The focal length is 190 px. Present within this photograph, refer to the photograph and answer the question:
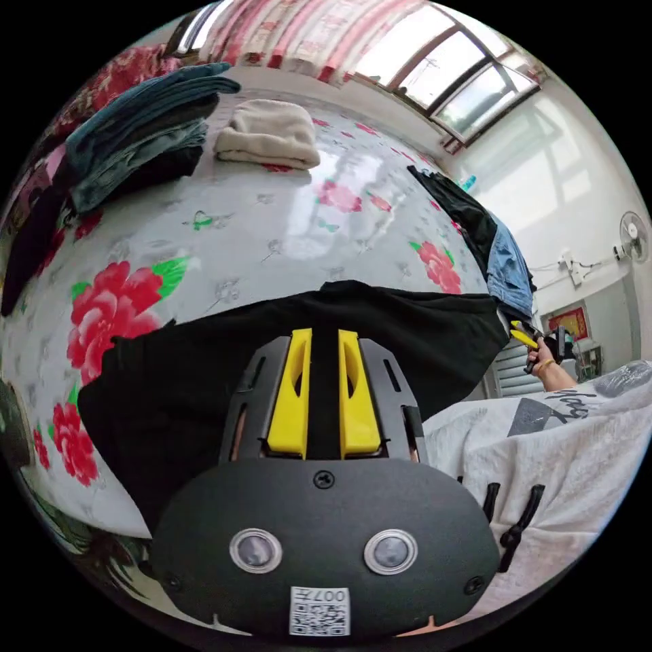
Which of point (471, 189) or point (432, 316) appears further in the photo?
point (471, 189)

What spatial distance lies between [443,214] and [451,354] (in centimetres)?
73.1

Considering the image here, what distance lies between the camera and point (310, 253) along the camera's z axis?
0.315 metres

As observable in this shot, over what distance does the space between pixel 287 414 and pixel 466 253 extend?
3.011 feet

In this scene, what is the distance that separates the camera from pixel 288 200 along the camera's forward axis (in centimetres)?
33.8

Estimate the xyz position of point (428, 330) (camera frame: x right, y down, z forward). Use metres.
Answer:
(0.193, -0.001, 0.341)

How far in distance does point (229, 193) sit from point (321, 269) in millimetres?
249

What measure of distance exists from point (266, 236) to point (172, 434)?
308 millimetres

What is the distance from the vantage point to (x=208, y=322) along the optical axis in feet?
0.574

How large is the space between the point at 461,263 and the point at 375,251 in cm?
44.3

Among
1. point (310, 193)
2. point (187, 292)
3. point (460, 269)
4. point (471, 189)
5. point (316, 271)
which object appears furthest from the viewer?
point (471, 189)

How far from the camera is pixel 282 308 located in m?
0.220

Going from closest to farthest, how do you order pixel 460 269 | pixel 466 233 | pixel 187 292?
pixel 187 292
pixel 460 269
pixel 466 233

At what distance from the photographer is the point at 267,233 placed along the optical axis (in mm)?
293

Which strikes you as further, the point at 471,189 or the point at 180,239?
the point at 471,189

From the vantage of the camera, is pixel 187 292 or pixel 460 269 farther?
pixel 460 269

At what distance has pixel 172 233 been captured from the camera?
0.221m

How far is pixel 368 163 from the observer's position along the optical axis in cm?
58.0

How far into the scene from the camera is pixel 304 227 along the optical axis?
0.329 meters

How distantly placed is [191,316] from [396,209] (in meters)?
0.603

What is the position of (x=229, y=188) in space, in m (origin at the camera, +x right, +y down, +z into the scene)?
(-0.200, -0.288, 0.291)

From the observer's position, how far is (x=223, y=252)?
25.1 centimetres

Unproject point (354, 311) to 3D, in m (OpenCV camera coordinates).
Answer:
(0.036, -0.028, 0.263)
